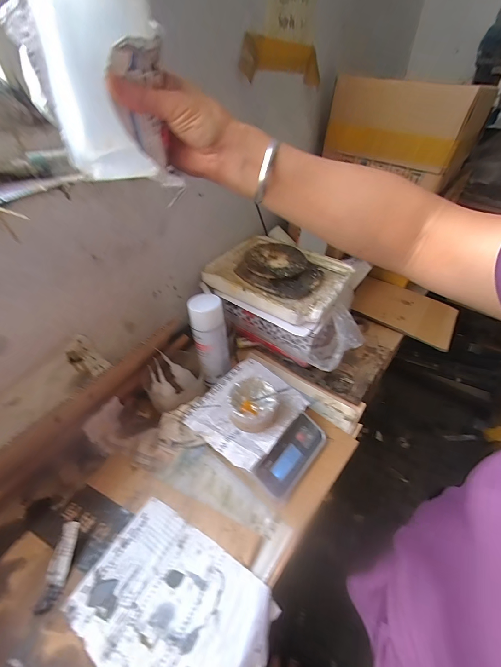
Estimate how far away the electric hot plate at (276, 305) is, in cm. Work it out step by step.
Edge pixels: (218, 256), (332, 307)
Physical span ~ 28.7 cm
Apparent span = sqrt((332 - 218)**2 + (307 - 256)**2) = 125 px
Focal length ~ 300 px
Distance from the camera = focal length * physical span / apparent span = 300 * 28.7 / 125 = 68.9 cm
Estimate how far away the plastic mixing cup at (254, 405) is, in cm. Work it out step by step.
Edge pixels: (254, 377), (254, 433)
Physical span ~ 10.0 cm
Apparent span = 433 - 377 = 56 px
Distance from the camera = focal length * physical span / apparent span = 300 * 10.0 / 56 = 53.6 cm
